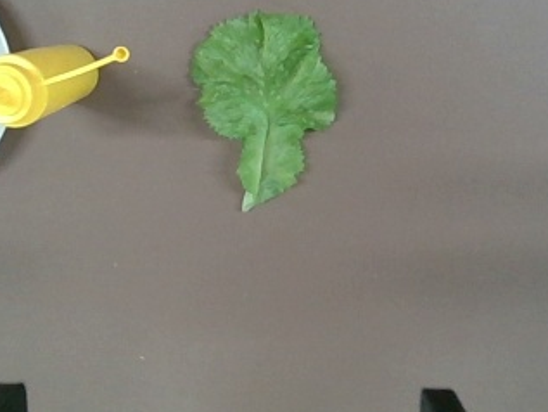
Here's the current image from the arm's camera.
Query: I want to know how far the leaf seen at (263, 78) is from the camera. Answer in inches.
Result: It's 22 inches away.
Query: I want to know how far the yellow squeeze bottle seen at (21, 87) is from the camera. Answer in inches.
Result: It's 16 inches away.
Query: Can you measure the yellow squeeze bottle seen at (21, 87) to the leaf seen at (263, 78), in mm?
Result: About 203 millimetres.
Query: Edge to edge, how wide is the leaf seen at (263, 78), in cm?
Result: 11 centimetres
